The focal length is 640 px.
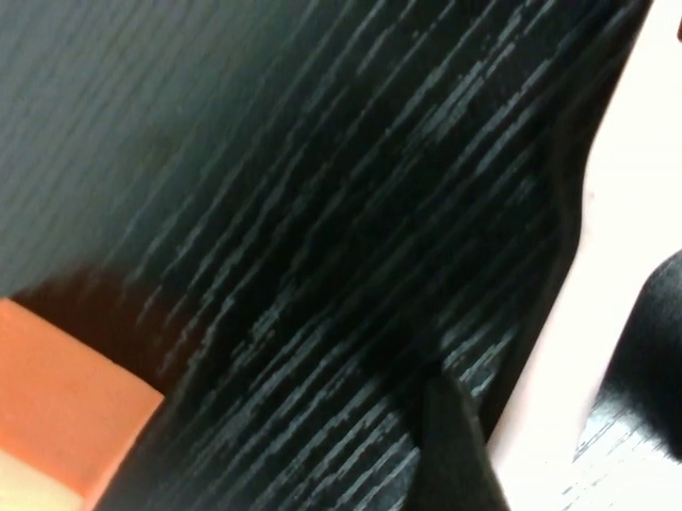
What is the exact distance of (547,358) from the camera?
0.120 meters

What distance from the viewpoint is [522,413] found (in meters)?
0.122

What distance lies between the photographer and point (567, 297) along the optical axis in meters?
0.118

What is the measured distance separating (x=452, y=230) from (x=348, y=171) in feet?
0.071

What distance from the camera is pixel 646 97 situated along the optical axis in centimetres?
11.1

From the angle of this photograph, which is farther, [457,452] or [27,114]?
[27,114]

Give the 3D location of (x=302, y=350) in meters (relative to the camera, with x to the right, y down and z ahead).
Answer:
(-0.007, 0.017, 0.125)

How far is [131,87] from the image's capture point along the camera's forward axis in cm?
11.7

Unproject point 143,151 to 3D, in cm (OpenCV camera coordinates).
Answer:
(-3.6, -2.1, 11.9)

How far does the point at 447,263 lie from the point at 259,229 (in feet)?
0.117

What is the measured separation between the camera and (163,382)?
0.422 ft

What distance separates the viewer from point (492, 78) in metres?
0.112

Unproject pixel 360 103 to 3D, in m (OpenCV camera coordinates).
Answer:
(0.004, -0.029, 0.114)

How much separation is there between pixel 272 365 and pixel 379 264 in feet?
0.097

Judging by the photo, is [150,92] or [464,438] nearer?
[464,438]

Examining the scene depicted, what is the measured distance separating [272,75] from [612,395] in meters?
0.086

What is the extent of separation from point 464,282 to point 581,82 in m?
0.040

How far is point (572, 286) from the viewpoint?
11.8cm

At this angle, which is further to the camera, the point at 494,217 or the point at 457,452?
the point at 494,217

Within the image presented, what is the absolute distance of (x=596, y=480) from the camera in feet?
0.410

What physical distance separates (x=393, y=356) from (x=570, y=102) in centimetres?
5.6
